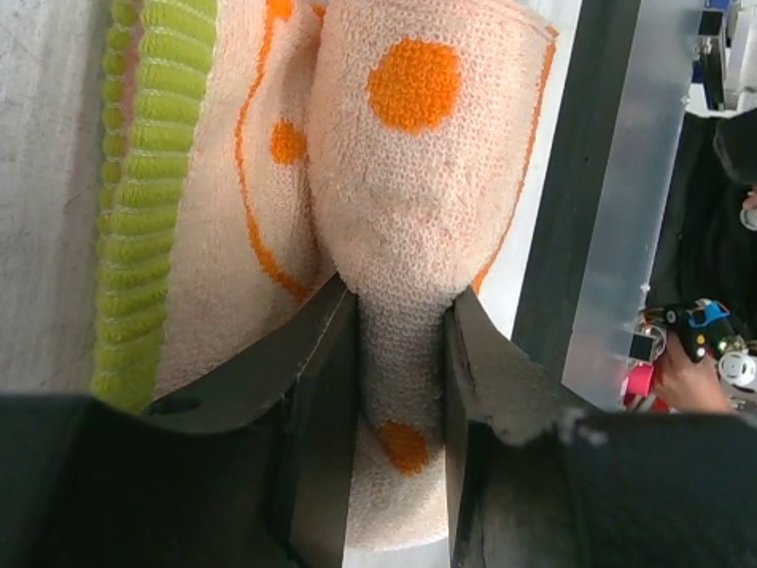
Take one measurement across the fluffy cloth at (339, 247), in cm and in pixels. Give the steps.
Actual size ≈ 7.4 cm
Endpoints: (102, 194), (482, 279)
Size in pixels = √((482 − 102)² + (279 − 194)²) = 389 px
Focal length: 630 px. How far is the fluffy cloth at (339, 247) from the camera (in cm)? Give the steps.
Depth = focal length × actual size ÷ size in pixels = 630 × 7.4 ÷ 389 = 12.0 cm
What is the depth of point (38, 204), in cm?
9.2
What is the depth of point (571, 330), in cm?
44.1
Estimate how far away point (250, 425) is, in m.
0.061
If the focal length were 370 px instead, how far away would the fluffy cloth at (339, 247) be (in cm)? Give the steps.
Depth = focal length × actual size ÷ size in pixels = 370 × 7.4 ÷ 389 = 7.0 cm
